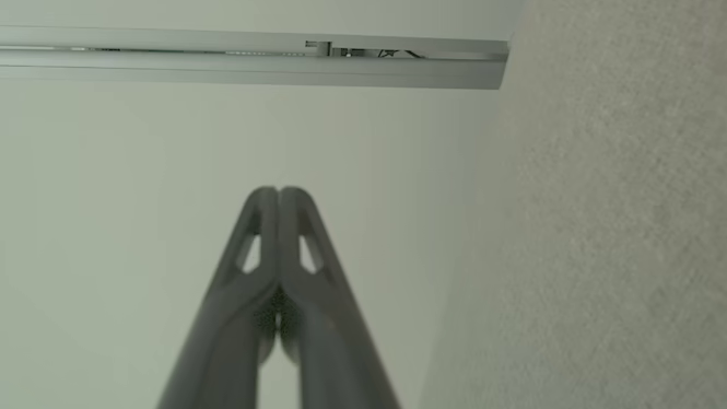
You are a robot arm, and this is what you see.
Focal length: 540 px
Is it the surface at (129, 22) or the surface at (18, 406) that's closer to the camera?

The surface at (129, 22)

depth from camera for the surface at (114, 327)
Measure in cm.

96.2 centimetres

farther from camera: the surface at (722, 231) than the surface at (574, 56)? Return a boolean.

False

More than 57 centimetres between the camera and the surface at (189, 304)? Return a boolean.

True

